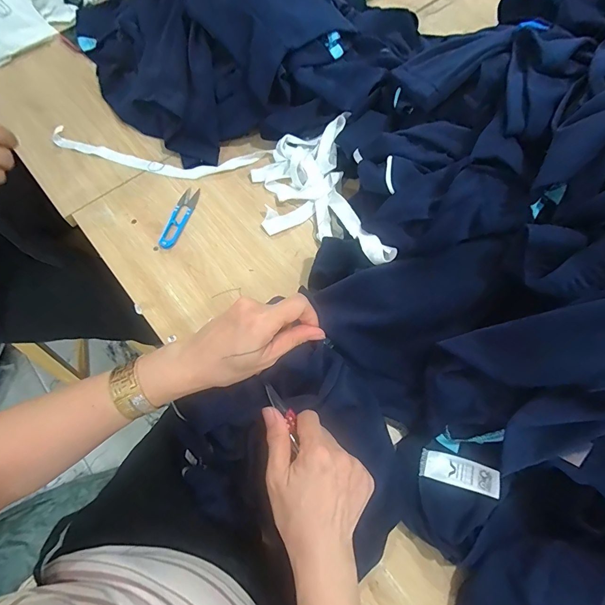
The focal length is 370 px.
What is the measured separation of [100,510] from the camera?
42.4 centimetres

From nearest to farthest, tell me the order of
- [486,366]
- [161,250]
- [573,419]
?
[573,419]
[486,366]
[161,250]

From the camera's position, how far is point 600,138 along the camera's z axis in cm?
31.0

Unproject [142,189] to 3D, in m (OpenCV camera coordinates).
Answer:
(-0.270, -0.190, 0.616)

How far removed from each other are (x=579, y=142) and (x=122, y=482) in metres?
0.595

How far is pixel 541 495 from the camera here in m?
0.375

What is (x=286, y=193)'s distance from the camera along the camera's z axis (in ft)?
1.965

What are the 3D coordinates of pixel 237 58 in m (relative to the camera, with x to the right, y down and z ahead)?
(-0.102, -0.380, 0.571)

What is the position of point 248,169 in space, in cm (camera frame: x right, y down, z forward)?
(-9.1, -22.6, 62.2)

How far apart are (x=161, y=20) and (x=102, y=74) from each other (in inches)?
7.32

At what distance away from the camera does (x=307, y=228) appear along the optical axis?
58.0 cm

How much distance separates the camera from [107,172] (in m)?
0.620

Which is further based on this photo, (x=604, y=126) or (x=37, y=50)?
(x=37, y=50)

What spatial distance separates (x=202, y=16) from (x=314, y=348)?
0.543 metres

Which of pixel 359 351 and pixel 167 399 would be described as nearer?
pixel 167 399

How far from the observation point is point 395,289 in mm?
430

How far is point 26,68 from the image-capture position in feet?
2.405

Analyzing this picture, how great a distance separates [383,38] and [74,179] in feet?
2.001

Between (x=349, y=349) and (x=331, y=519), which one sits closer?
(x=331, y=519)

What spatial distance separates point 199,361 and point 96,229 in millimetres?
410

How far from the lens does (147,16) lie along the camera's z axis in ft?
2.008

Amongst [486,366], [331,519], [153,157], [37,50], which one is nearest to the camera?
[331,519]

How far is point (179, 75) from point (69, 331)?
47.9 centimetres
